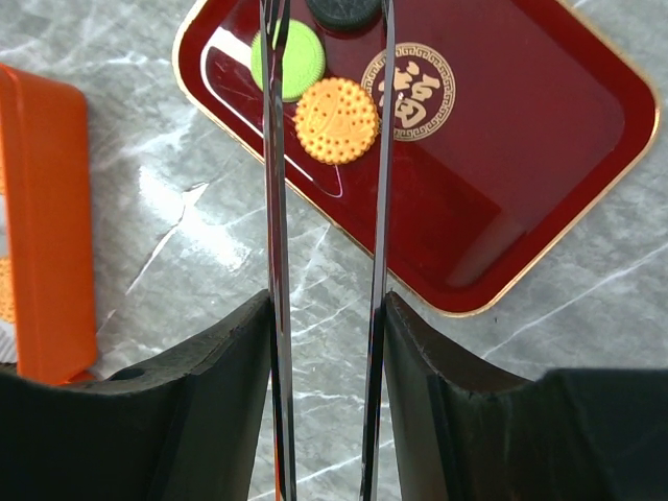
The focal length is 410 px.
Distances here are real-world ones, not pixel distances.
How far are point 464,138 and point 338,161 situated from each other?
0.076 meters

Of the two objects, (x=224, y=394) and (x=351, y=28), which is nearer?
(x=224, y=394)

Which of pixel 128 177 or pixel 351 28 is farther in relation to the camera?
pixel 128 177

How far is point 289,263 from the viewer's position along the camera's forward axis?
0.883ft

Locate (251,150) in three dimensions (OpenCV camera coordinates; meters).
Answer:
(-0.055, -0.059, 0.247)

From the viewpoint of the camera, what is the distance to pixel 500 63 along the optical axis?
0.232 metres

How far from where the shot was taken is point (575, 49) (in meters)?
0.223

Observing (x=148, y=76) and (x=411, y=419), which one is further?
(x=148, y=76)

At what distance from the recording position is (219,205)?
0.267 m

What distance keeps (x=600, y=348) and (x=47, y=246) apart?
0.346 meters

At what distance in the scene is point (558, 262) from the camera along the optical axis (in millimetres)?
250

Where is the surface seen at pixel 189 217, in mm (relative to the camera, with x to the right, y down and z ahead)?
(-101, -20, 270)

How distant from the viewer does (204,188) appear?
0.872 ft

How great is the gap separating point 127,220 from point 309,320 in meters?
0.140

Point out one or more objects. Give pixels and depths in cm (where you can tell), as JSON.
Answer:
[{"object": "orange cookie", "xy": [336, 119], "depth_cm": 23.5}, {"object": "green cookie", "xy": [289, 60], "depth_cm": 23.5}, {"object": "red tray", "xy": [521, 136], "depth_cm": 23.8}, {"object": "black cookie", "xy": [342, 8]}]

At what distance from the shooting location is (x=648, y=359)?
255 mm

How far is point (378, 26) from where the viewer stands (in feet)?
0.772

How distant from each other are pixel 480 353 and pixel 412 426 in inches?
7.91
